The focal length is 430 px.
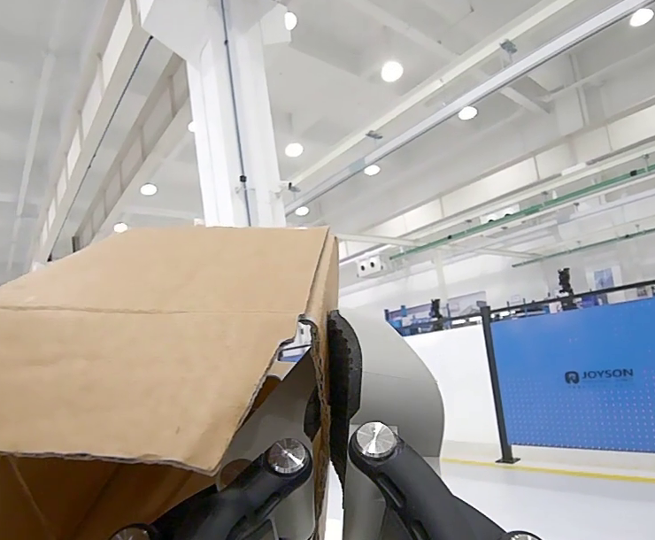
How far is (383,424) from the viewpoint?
85mm

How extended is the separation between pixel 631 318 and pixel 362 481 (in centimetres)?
296.5

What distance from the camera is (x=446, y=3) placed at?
139.16 inches

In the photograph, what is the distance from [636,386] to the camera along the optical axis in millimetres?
2371

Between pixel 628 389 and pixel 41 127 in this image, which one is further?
pixel 41 127

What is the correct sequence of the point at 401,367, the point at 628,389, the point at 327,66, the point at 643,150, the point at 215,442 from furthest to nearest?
the point at 643,150 > the point at 327,66 > the point at 628,389 > the point at 401,367 > the point at 215,442

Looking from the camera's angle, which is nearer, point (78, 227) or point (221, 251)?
point (221, 251)

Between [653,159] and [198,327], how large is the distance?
5.792 m

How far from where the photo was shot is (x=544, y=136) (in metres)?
4.680

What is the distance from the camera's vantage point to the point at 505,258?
203.47 inches

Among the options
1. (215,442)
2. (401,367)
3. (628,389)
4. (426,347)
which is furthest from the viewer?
(426,347)

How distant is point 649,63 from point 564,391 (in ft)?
11.218

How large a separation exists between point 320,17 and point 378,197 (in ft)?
8.619

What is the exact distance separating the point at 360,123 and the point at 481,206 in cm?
189.3

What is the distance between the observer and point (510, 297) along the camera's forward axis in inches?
197.00

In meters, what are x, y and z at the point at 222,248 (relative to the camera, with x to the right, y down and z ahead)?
(-0.035, -0.006, 0.137)

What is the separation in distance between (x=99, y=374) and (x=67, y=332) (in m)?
0.018

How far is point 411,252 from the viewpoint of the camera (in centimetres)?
565.2

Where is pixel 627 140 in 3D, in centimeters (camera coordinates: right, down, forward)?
(300.1, -132.2, 430.9)

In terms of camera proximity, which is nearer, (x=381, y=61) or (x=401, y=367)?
(x=401, y=367)

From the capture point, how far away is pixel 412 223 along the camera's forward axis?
5.728 m

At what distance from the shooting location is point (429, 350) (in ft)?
11.604

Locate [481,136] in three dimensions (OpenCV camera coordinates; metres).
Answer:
(1.730, -1.524, 5.097)
